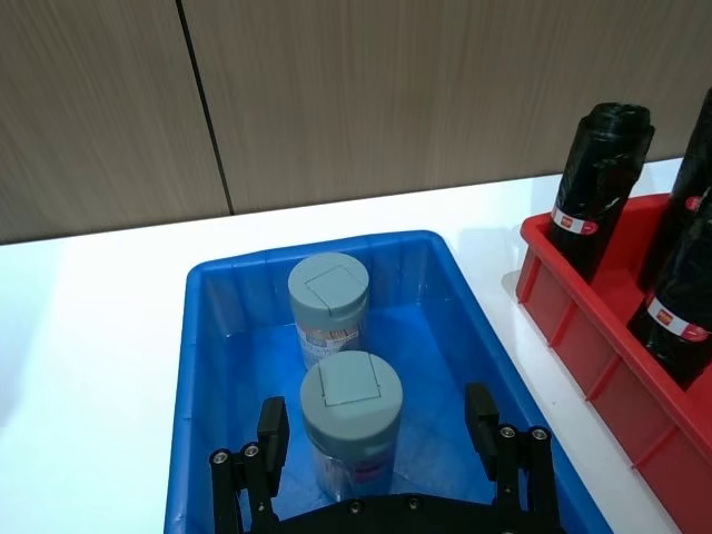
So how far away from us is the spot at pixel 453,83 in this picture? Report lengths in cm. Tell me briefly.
41.7 cm.
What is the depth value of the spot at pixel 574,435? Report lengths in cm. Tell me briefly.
27.6 cm.
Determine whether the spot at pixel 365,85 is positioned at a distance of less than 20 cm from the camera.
No.
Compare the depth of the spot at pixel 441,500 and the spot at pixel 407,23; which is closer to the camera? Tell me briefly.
Should be the spot at pixel 441,500.
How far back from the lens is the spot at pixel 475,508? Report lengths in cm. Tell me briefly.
The depth is 12.8 cm.
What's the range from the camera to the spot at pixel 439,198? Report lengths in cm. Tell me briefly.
Roughly 47.9 cm.
